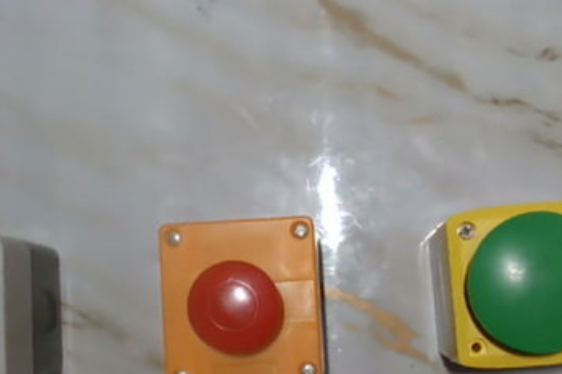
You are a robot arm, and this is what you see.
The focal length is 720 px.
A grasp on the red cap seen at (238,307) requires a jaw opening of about 4.0 centimeters.
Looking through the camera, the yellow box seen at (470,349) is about 32.7 centimeters away.
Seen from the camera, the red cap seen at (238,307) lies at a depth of 30.5 centimeters.
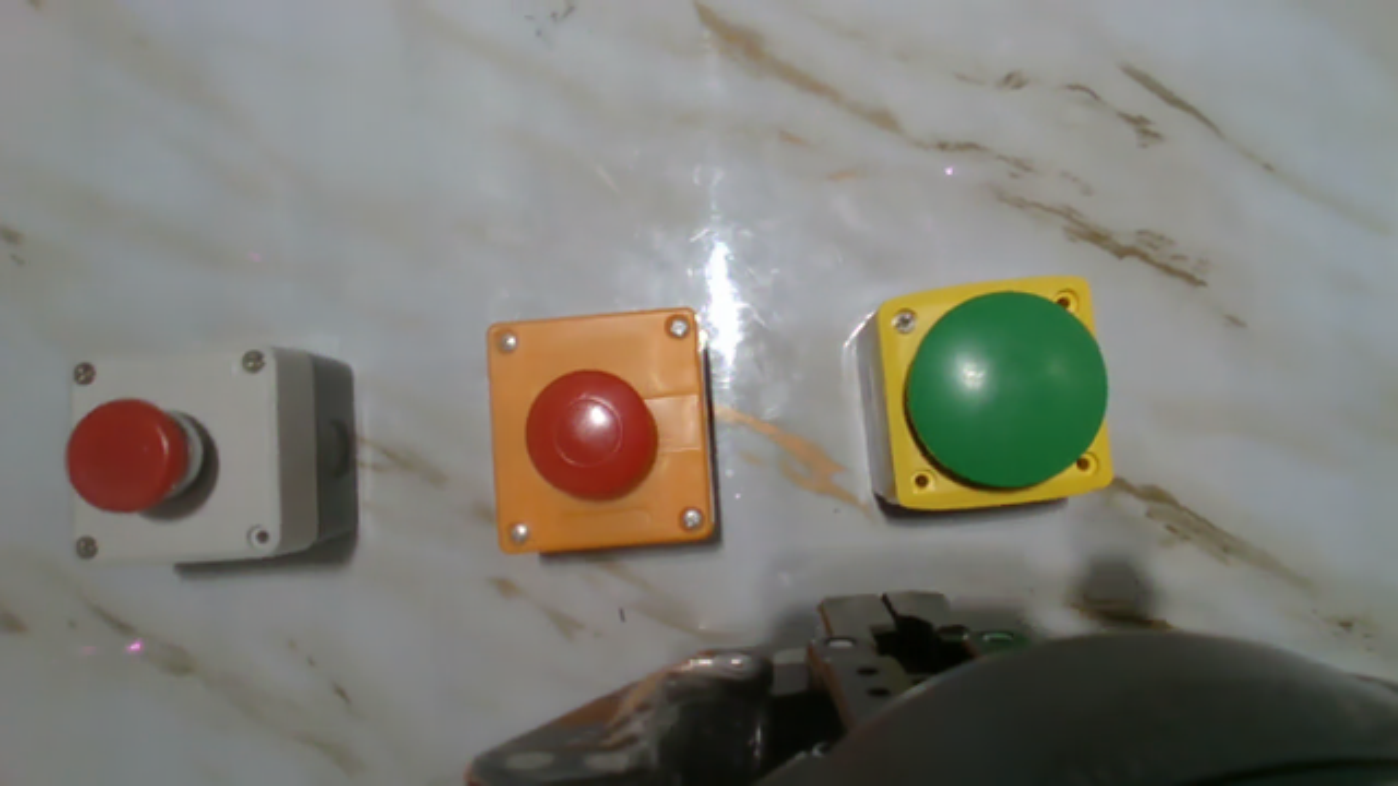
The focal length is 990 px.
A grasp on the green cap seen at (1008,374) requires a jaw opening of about 6.0 centimeters.
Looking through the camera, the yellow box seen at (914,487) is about 32.6 centimeters away.
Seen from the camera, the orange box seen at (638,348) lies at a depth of 33.2 centimeters.
